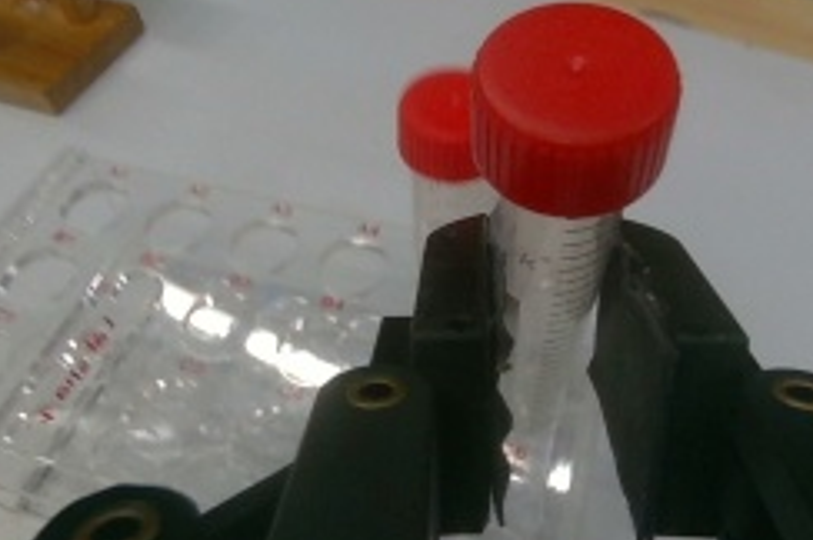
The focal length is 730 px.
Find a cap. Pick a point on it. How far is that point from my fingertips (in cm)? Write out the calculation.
Where the fingertips would meet: pixel (532, 284), depth ~ 11.2 cm
Cap: pixel (578, 85), depth ~ 5.8 cm
Forward = object depth - fingertip depth = 5.8 - 11.2 = -5.4 cm
Right of the fingertips ~ -0.1 cm
Down from the fingertips ~ -1.9 cm
Distance = sqrt(forward**2 + right**2 + down**2) = sqrt((-5.4)**2 + (-0.1)**2 + (-1.9)**2) = 5.7 cm
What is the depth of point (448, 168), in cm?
12.9
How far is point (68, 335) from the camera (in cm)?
16.5
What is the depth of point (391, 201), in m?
0.285
